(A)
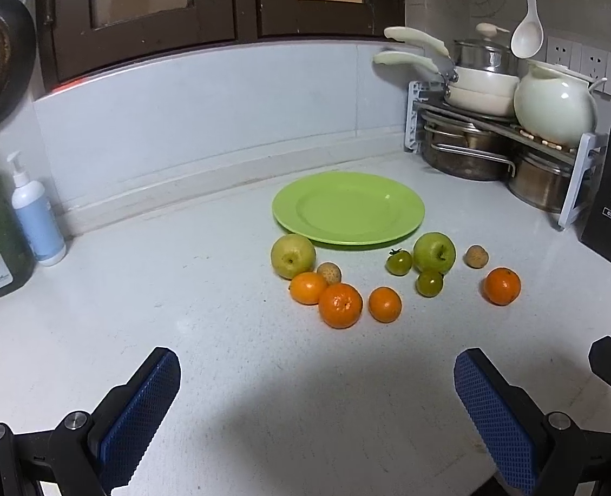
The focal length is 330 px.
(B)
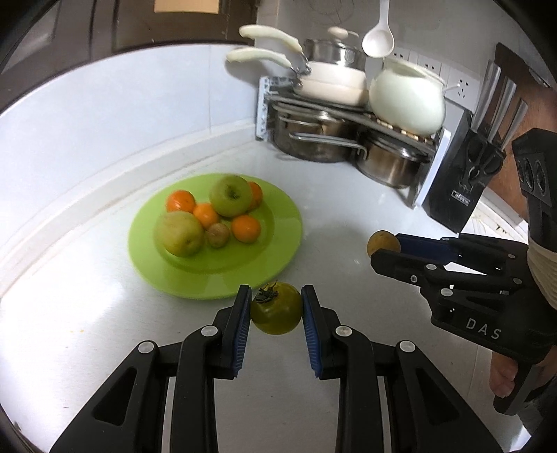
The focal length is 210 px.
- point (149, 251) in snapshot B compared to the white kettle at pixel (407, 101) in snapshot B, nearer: Point (149, 251) in snapshot B
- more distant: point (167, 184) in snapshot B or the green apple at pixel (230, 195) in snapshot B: Point (167, 184) in snapshot B
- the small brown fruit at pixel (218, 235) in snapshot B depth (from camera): 9.0 inches
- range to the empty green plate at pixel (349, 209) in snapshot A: 19.4 inches
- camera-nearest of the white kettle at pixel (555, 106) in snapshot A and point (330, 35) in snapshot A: The white kettle at pixel (555, 106) in snapshot A
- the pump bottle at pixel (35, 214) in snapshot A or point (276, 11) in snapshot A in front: The pump bottle at pixel (35, 214) in snapshot A
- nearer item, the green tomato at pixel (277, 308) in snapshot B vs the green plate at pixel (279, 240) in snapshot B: The green tomato
